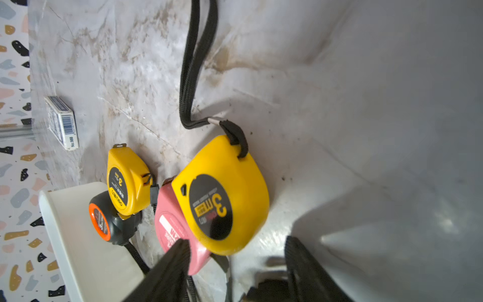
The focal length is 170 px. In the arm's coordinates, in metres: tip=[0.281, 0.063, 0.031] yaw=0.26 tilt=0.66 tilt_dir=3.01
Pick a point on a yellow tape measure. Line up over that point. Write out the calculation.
Yellow tape measure: at (222, 193)
Going straight down, the gripper lands at: (238, 246)
Offset right in the image: about -0.006 m
Offset up in the image: about 0.032 m
Image right, in the arm's axes = (cos(yaw), sin(yaw)) = (cos(0.26), sin(0.26)) = (0.966, 0.257)
Image up, in the arm's axes = (-sin(yaw), cos(yaw)) = (-0.257, 0.966)
Move = offset right * image right + offset up * image up = -0.006 * (0.966, 0.257) + 0.032 * (-0.257, 0.966) = (-0.014, 0.029) m
New position = tip + move = (0.281, 0.063) + (-0.014, 0.029) = (0.267, 0.092) m
Distance to move = sqrt((-0.014)^2 + 0.029^2) = 0.032 m
Already lined up (within 0.02 m)? 0.032 >= 0.02, so no
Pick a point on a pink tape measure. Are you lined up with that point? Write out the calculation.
Pink tape measure: at (172, 229)
Going straight down, the gripper lands at: (238, 246)
Offset right in the image: about -0.062 m
Offset up in the image: about -0.016 m (measured parallel to the ground, though from here the point appears above the landing spot)
Image right, in the arm's axes = (cos(yaw), sin(yaw)) = (cos(0.26), sin(0.26)) = (0.966, 0.257)
Image up, in the arm's axes = (-sin(yaw), cos(yaw)) = (-0.257, 0.966)
Move = offset right * image right + offset up * image up = -0.062 * (0.966, 0.257) + (-0.016) * (-0.257, 0.966) = (-0.056, -0.031) m
New position = tip + move = (0.281, 0.063) + (-0.056, -0.031) = (0.225, 0.032) m
Distance to move = sqrt((-0.056)^2 + (-0.031)^2) = 0.064 m
Lined up (within 0.02 m)? 0.064 >= 0.02, so no
